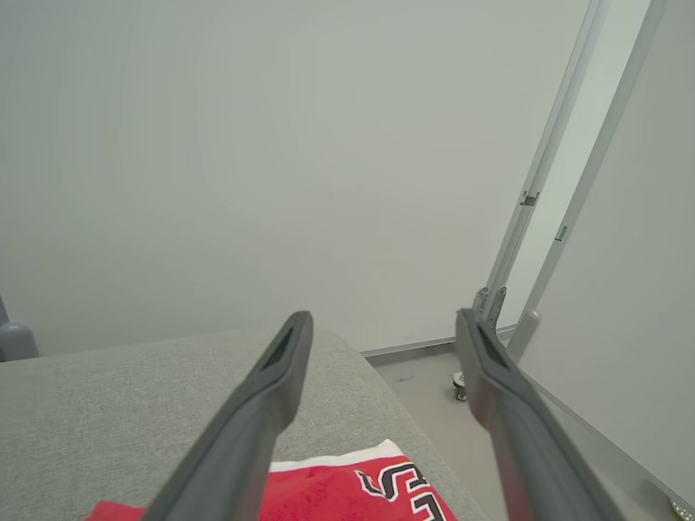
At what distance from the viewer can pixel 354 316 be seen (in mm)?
796

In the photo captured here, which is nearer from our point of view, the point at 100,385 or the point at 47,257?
the point at 100,385

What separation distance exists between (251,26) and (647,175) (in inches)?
25.66

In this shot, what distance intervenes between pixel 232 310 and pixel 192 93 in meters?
0.360

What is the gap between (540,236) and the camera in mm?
832

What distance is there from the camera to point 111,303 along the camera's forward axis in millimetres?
607

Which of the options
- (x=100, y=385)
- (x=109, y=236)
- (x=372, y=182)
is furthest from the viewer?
(x=372, y=182)

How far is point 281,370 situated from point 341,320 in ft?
2.346

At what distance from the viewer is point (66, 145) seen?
1.655ft

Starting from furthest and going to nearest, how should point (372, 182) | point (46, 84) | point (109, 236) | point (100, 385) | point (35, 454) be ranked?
point (372, 182) > point (109, 236) > point (46, 84) > point (100, 385) > point (35, 454)

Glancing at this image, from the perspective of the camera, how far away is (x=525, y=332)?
2.481 ft

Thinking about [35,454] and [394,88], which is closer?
[35,454]

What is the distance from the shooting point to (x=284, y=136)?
1.968ft

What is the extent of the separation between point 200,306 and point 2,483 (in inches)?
17.77

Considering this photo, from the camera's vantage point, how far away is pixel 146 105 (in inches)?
20.48

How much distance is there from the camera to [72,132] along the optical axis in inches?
19.73

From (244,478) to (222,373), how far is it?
30.5 centimetres

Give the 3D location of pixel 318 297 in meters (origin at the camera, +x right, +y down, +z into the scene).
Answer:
(-0.059, 0.076, 0.744)

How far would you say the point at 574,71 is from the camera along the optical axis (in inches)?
27.63

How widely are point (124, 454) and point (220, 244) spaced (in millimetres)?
420

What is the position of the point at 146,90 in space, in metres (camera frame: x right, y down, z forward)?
(-0.268, -0.228, 0.514)

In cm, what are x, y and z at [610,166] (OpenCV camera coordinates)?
(46.6, -16.8, 60.2)

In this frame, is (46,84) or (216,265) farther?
(216,265)
